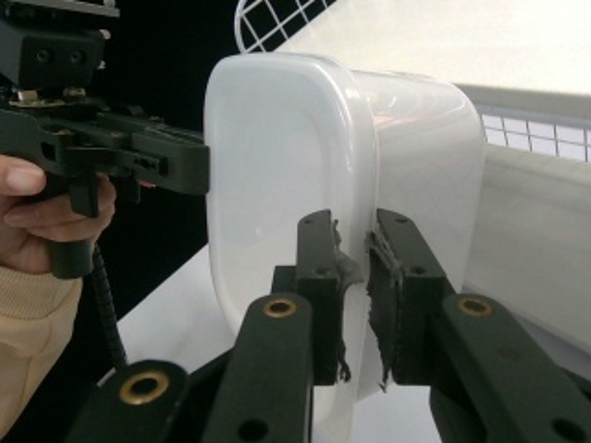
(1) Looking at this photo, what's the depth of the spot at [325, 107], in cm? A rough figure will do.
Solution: Roughly 11 cm
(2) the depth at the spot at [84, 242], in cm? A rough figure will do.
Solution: Roughly 28 cm
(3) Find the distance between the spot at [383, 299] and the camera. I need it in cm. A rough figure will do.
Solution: Roughly 9 cm
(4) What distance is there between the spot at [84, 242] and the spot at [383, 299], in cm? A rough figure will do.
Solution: Roughly 25 cm
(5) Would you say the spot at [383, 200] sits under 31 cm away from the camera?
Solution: Yes
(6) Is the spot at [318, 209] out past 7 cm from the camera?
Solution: Yes
